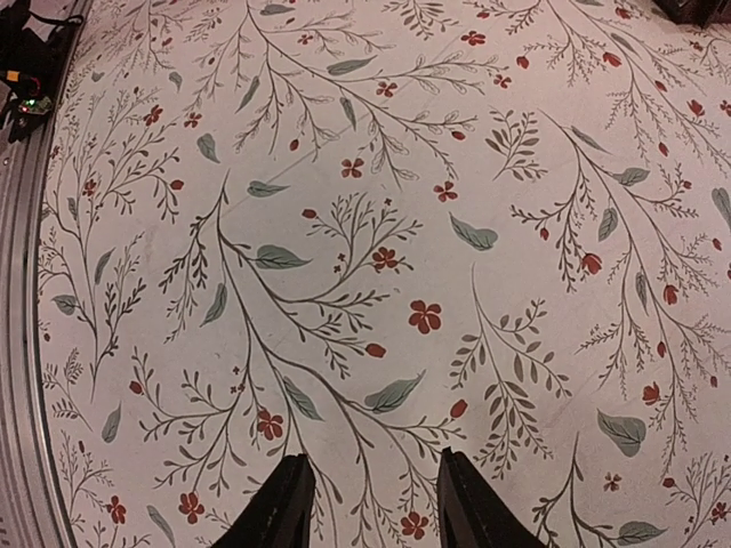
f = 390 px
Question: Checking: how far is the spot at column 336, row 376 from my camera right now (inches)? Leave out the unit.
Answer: 7.3

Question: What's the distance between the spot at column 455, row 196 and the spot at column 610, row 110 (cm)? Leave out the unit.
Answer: 12.9

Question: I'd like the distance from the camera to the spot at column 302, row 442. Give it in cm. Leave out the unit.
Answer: 18.0

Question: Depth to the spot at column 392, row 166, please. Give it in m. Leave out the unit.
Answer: 0.214

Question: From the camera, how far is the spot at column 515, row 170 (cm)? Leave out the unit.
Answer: 20.3

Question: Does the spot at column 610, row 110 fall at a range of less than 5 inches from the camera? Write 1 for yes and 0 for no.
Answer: 0

